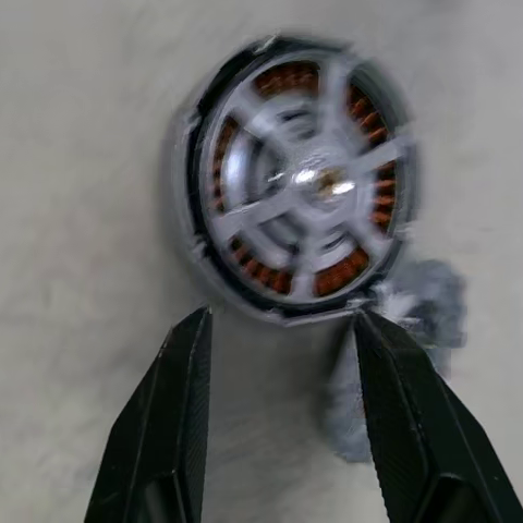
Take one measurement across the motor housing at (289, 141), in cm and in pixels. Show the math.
True size ≈ 9.5 cm
Opposite edges: (289, 35), (289, 325)
Size in pixels = 325 - 35 = 290 px
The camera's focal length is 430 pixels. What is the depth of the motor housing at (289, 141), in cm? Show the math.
Depth = focal length * true size / size in pixels = 430 * 9.5 / 290 = 14.1 cm
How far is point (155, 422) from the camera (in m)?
0.069
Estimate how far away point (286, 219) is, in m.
0.141
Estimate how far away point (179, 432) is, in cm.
6.8
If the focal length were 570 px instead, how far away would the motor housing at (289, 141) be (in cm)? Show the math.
Depth = focal length * true size / size in pixels = 570 * 9.5 / 290 = 18.7 cm
